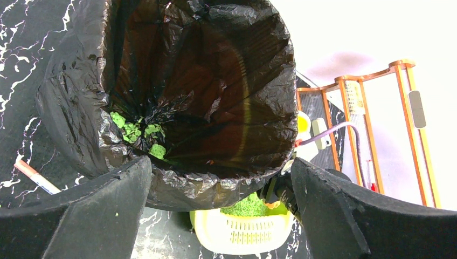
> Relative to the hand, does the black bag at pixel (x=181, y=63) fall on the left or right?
Left.
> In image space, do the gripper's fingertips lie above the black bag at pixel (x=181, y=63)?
No.
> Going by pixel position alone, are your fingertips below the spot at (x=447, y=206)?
No.
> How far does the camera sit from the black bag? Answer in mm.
Approximately 424 mm.
